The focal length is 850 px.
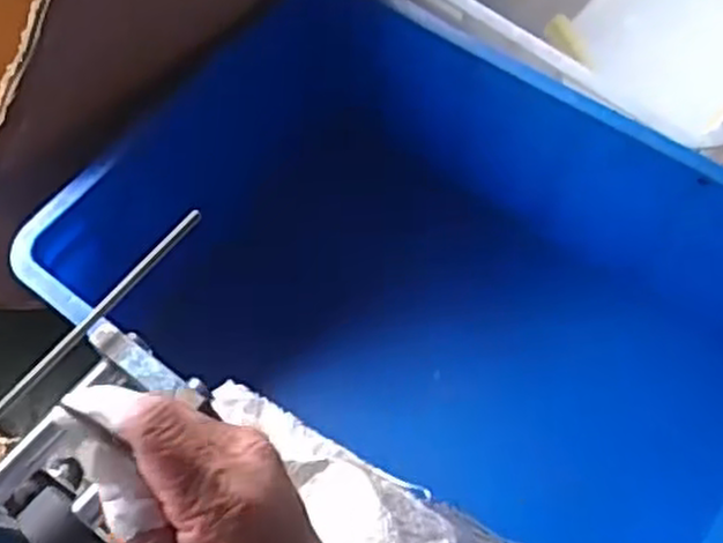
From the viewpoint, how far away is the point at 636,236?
79.8cm

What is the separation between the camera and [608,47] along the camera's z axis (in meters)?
1.022

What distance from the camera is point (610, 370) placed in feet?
2.971

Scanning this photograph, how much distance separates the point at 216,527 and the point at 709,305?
650 millimetres

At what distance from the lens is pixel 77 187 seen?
71.8cm

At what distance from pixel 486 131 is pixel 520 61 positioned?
7.3cm

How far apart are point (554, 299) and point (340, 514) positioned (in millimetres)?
470

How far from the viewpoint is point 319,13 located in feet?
2.506

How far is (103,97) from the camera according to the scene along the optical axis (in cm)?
73.0

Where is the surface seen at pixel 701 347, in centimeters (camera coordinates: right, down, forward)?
(33.2, 7.1, 83.3)

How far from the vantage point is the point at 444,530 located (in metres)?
0.523

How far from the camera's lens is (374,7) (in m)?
0.768

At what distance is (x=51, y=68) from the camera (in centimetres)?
69.1

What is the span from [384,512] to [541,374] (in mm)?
483

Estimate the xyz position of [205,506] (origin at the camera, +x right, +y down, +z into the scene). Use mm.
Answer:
(-49, 72, 270)

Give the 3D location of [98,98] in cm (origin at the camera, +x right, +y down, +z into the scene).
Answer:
(-22.8, -15.2, 72.9)
